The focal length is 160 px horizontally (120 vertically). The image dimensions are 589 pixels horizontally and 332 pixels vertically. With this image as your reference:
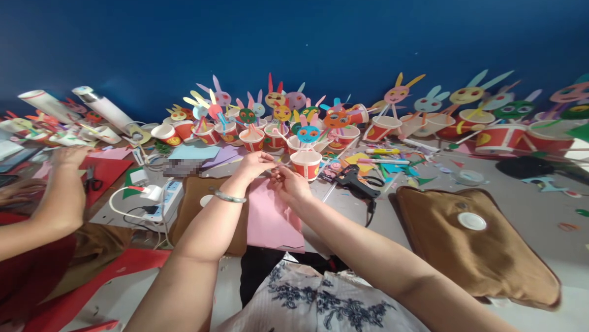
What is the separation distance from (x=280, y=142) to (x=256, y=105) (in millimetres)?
164

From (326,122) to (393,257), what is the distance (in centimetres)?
36.3

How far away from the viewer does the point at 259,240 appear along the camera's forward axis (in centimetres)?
32.9

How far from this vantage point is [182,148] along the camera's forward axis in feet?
1.568

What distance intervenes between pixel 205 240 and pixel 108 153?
0.606 meters

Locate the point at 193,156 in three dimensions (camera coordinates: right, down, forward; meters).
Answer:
(-0.322, -0.040, 0.444)

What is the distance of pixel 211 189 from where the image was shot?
0.322 meters

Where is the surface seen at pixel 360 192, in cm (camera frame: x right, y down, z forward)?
(14.8, 8.1, 42.1)

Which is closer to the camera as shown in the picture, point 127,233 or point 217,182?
point 217,182

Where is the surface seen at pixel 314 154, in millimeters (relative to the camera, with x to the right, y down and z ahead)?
(45, -39, 404)

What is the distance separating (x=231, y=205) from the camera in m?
0.285

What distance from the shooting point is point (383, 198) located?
17.19 inches

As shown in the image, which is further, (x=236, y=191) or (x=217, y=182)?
(x=217, y=182)

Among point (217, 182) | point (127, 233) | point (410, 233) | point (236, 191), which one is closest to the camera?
point (236, 191)

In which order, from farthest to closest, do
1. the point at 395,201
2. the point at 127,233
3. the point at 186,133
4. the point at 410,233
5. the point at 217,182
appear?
the point at 127,233 > the point at 186,133 > the point at 395,201 > the point at 410,233 > the point at 217,182

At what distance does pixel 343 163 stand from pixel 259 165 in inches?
10.13

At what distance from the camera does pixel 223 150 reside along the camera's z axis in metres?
0.492

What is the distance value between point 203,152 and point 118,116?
0.367m

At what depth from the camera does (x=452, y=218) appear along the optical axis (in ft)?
1.272

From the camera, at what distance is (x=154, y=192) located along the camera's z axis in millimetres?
299

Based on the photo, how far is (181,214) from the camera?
304 mm

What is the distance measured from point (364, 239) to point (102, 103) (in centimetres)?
83.2

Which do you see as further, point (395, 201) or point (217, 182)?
point (395, 201)
